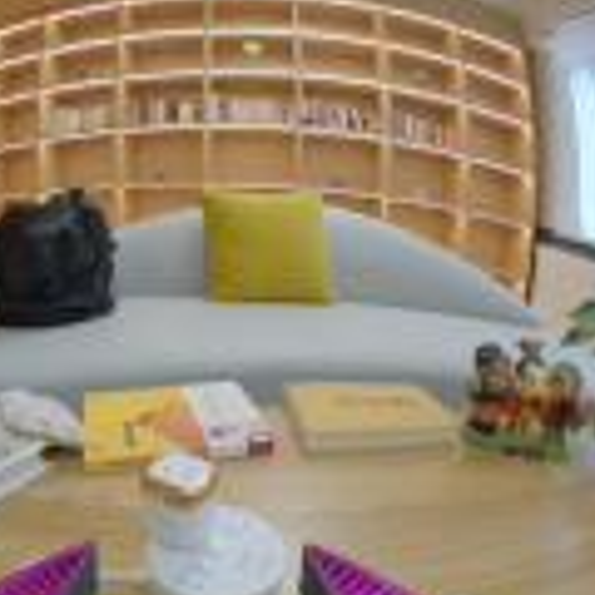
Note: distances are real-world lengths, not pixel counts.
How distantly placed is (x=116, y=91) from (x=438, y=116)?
2150mm

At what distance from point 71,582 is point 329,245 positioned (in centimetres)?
141.6

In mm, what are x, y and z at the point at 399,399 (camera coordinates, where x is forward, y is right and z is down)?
(550, 137, 126)

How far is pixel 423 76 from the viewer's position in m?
2.614

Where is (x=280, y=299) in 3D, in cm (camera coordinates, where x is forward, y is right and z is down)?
(132.2, -5.1, 0.6)

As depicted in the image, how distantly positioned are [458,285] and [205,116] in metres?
1.833

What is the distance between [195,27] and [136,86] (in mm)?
578

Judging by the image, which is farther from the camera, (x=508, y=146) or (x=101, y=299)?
(x=508, y=146)

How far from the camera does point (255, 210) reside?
1.326 meters

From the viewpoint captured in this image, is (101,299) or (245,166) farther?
(245,166)

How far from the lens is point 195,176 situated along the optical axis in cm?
272.1

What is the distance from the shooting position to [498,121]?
8.994 feet

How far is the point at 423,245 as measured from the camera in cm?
155.6

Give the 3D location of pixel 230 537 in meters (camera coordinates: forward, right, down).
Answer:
(0.273, -0.043, 0.170)

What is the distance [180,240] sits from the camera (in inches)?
54.04

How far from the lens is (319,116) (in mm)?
2669

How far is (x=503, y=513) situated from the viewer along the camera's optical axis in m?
0.369

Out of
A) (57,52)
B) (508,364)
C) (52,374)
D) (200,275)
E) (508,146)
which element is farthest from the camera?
(508,146)

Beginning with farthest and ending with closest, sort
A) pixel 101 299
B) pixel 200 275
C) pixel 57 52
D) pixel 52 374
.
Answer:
pixel 57 52 → pixel 200 275 → pixel 101 299 → pixel 52 374

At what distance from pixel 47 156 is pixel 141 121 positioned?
0.663 m

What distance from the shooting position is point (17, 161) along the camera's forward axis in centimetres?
252.4

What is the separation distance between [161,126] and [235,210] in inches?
61.89

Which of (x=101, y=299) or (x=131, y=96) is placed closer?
(x=101, y=299)
